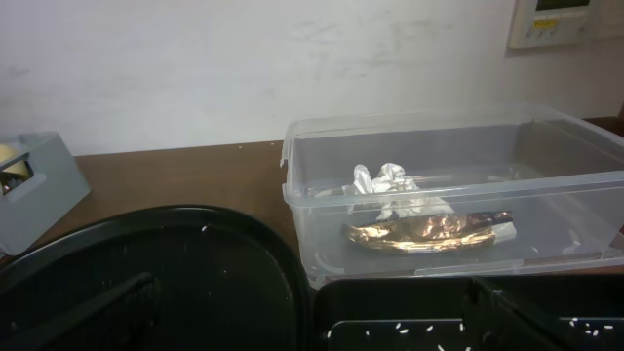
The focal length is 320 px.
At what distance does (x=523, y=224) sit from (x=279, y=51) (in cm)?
44.3

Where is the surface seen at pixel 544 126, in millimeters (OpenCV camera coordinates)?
(292, -60, 389)

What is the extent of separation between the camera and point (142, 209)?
45.9cm

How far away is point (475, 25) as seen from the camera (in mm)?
525

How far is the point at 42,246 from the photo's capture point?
369mm

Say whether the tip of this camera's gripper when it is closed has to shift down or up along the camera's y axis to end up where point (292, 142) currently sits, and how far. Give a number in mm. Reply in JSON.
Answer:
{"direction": "up", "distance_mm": 70}

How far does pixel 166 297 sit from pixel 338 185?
0.246m

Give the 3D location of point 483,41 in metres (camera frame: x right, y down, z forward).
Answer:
(0.298, -0.228, 0.537)

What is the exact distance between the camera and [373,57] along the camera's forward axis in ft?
1.813

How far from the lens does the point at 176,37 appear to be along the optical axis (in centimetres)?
53.9

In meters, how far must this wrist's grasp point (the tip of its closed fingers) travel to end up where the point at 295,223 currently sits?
0.173

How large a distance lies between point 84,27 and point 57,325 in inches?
25.18

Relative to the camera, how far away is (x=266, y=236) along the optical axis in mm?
359

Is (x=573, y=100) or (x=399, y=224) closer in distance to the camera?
(x=399, y=224)

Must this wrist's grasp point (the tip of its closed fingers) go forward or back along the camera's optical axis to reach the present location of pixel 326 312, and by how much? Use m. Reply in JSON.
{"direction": "forward", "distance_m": 0.170}

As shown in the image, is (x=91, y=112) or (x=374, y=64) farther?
(x=91, y=112)

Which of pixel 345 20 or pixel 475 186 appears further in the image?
pixel 345 20

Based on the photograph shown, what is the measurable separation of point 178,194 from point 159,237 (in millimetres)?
107

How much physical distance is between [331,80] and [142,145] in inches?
15.88

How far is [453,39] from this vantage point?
53.6 centimetres

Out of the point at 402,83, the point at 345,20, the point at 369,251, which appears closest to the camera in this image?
the point at 369,251

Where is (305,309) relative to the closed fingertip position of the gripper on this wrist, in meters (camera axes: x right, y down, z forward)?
(-0.003, 0.080, 0.173)

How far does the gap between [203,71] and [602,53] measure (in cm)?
69.9

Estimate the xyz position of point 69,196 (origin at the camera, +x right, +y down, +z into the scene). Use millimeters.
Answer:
(-362, 33, 474)

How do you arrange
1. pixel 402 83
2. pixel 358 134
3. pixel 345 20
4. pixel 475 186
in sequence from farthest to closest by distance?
pixel 402 83 > pixel 345 20 > pixel 358 134 > pixel 475 186

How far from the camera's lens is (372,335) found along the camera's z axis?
0.258m

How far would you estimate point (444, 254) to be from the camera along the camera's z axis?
31.2 cm
